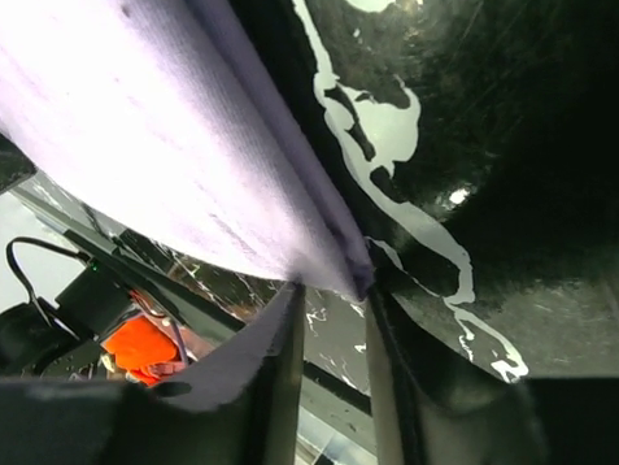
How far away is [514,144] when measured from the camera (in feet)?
0.238

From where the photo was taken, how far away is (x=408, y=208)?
105 millimetres

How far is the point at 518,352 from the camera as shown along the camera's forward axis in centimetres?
12.3

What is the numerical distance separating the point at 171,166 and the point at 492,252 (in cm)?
8.1

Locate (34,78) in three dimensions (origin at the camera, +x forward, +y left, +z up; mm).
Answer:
(152, 81, 45)

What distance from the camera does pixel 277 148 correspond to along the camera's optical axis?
0.325 feet

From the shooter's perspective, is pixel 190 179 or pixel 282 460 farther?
pixel 190 179

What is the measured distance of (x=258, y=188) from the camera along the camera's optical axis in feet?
0.354

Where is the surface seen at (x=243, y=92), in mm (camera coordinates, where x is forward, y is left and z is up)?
(92, 12, 25)

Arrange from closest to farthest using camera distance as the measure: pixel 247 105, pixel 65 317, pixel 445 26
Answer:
pixel 445 26, pixel 247 105, pixel 65 317

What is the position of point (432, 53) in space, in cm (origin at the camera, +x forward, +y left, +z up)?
(7.0, -1.7, 2.5)

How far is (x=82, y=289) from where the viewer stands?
0.540 m

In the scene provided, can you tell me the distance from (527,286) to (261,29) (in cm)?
7.1

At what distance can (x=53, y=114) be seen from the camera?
0.555 feet

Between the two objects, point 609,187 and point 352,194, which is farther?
point 352,194

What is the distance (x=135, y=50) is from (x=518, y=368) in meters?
0.116

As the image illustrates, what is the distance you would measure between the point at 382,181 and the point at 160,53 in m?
0.048

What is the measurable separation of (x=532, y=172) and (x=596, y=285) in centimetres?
2.6

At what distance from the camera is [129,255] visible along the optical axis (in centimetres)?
46.7

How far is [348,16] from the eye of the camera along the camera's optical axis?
0.245 ft

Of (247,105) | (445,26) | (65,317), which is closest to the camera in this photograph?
(445,26)

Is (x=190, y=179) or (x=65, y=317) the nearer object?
(x=190, y=179)

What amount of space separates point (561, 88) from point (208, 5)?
0.056m
